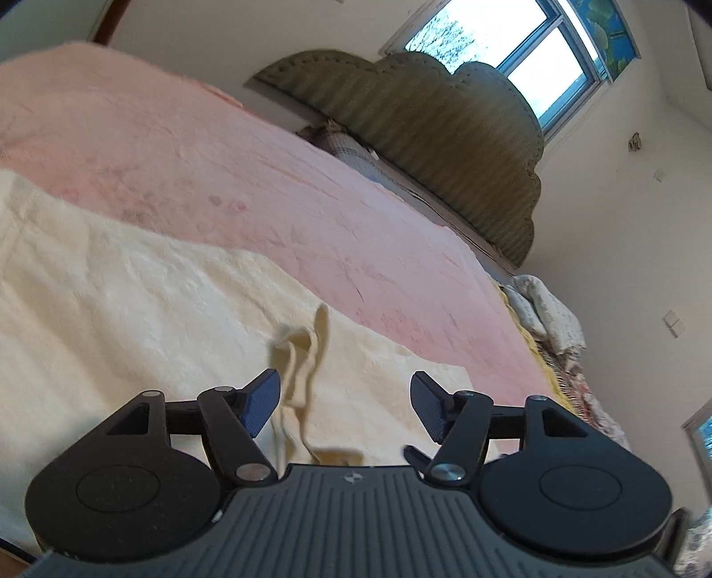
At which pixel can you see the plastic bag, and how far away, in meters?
not visible
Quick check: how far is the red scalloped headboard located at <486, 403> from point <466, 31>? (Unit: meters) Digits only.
not found
Between the pink bedspread located at <222, 168> and point <282, 302>, which is at greater depth?
pink bedspread located at <222, 168>
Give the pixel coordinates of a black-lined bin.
not found
